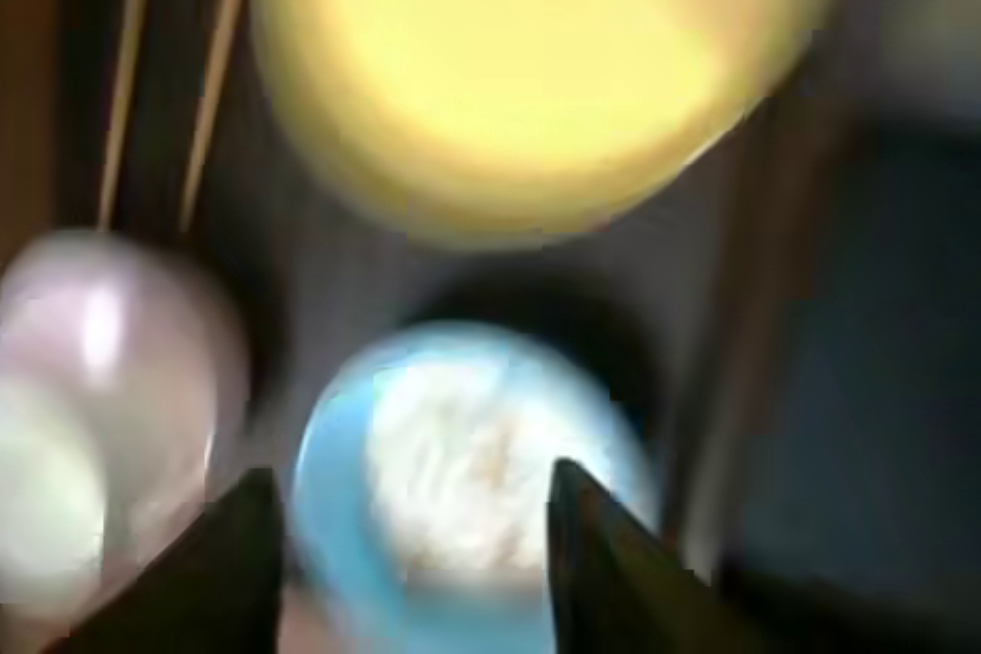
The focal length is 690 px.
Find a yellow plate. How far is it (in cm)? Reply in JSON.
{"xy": [545, 43], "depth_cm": 24.3}
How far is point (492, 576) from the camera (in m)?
0.27
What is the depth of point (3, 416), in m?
0.25
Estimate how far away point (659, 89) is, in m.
0.23
